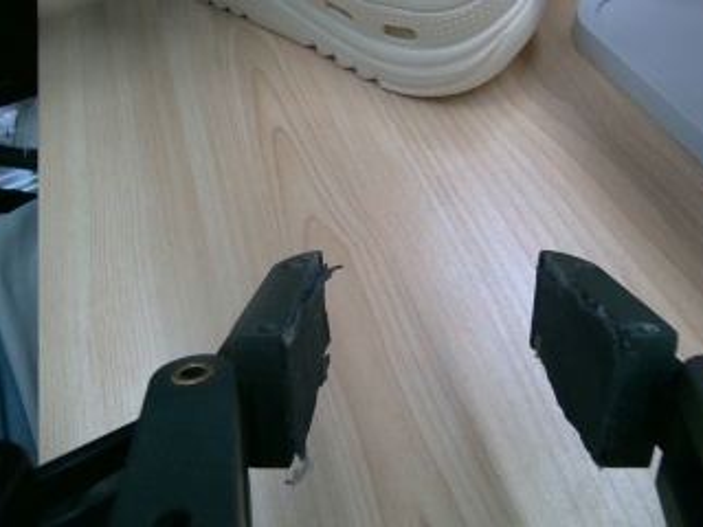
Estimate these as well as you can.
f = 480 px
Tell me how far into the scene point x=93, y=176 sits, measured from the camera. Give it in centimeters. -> 25.6
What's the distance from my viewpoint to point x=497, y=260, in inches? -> 7.3
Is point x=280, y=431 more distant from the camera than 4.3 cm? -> Yes
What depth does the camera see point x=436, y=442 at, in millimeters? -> 160
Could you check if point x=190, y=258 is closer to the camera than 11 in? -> Yes
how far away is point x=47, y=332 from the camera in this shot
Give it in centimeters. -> 21.7
